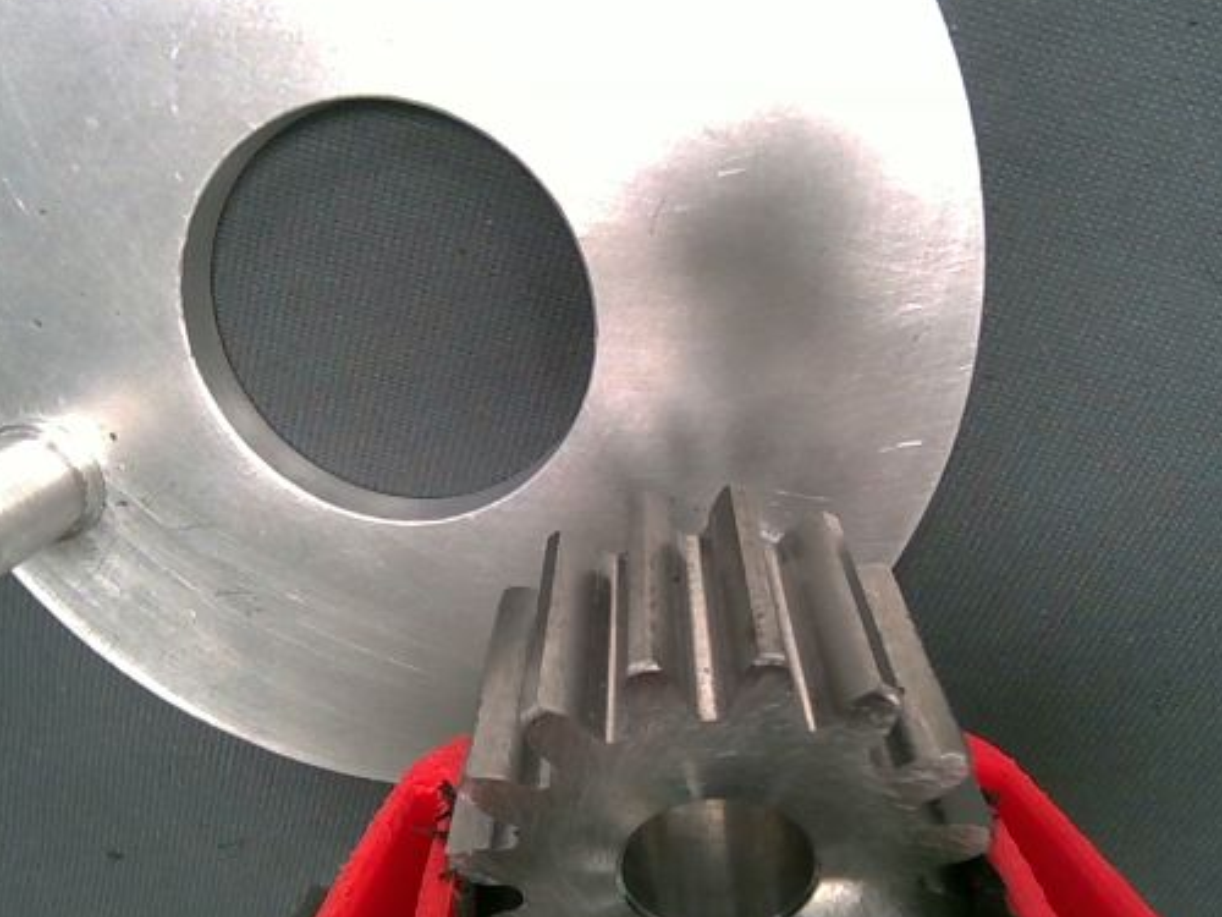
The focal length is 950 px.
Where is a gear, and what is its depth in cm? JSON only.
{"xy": [719, 791], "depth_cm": 7.2}
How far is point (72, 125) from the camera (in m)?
0.099
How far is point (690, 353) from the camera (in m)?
0.106
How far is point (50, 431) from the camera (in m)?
0.113
